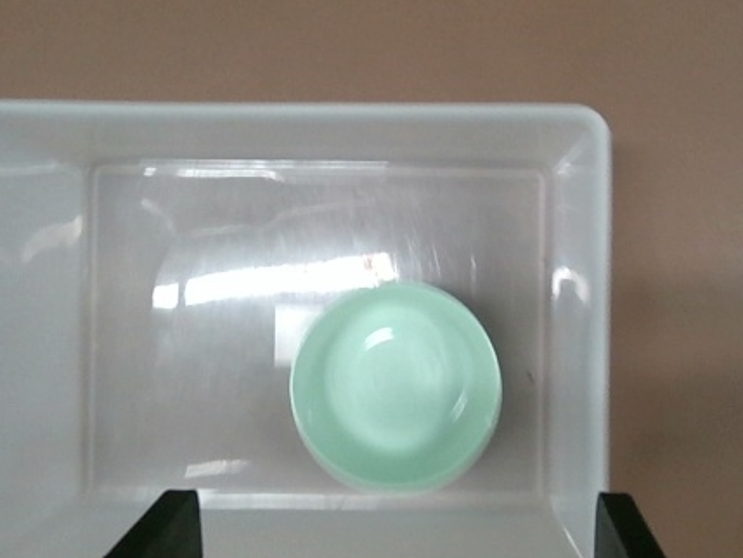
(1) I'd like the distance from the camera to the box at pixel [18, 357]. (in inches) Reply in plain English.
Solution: The depth of the box at pixel [18, 357] is 14.4 in.
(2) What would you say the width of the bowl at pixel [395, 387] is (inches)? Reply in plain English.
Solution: For the bowl at pixel [395, 387], the width is 4.9 in.
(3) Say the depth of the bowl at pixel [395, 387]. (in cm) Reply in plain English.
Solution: From the viewpoint of this photo, the bowl at pixel [395, 387] is 42.9 cm away.
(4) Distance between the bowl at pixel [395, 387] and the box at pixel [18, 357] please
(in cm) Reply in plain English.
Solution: Measured in 3D, the distance from the bowl at pixel [395, 387] to the box at pixel [18, 357] is 21.5 cm.
